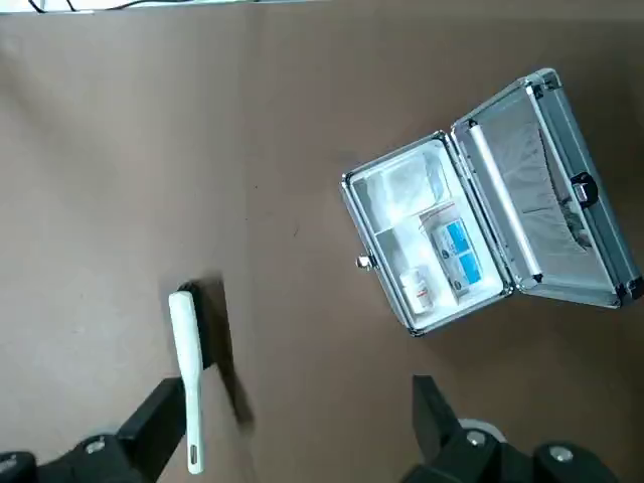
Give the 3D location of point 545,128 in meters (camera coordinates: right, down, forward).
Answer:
(0.217, -0.112, 0.377)

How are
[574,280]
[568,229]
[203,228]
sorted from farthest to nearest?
1. [203,228]
2. [574,280]
3. [568,229]

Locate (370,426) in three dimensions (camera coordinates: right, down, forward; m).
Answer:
(0.082, 0.316, 0.670)

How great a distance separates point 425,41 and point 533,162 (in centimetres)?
32.3

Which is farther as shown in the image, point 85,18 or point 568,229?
point 85,18

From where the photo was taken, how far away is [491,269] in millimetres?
554

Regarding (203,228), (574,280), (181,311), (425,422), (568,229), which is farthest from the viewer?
(203,228)

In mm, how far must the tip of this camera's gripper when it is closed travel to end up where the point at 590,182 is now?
362

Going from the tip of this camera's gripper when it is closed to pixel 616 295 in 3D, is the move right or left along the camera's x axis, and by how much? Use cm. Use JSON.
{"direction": "right", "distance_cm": 30.2}

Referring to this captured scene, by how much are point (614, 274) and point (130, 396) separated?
0.724m

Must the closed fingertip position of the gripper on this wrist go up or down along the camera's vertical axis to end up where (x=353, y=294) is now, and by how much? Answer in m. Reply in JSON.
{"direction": "down", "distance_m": 0.032}

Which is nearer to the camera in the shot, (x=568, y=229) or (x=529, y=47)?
(x=568, y=229)

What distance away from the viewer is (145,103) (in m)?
0.647

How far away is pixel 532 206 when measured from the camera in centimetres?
47.5

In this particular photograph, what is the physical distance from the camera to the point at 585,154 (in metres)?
0.377

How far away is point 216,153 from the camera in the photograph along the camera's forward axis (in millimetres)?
650

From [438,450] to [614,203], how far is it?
725 millimetres

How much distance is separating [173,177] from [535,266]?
0.572 meters

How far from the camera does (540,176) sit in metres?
0.439

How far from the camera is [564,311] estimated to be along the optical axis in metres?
0.660

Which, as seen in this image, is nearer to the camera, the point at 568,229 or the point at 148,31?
the point at 568,229

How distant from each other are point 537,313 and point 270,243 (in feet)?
1.545

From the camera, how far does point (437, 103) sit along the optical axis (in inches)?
25.43

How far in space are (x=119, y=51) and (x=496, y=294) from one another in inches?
27.92

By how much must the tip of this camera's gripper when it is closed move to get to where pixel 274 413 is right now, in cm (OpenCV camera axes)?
(-7.6, 23.8, 51.3)

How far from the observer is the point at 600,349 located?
2.177 ft

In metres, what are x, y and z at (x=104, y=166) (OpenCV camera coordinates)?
(-0.369, -0.129, 0.652)
